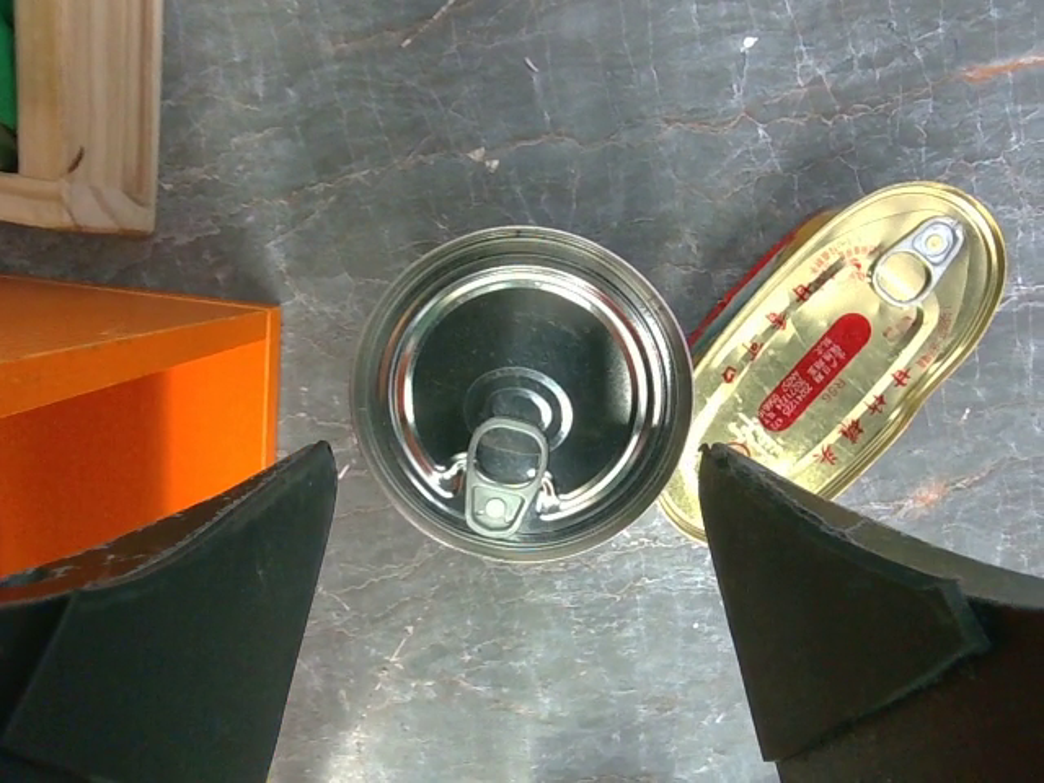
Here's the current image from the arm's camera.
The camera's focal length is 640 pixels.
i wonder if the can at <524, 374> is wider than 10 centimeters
No.
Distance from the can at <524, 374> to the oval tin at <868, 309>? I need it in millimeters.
About 134 millimeters.
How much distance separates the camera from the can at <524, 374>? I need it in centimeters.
About 16.1 centimeters.
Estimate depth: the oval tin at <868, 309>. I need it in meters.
About 0.218 meters.
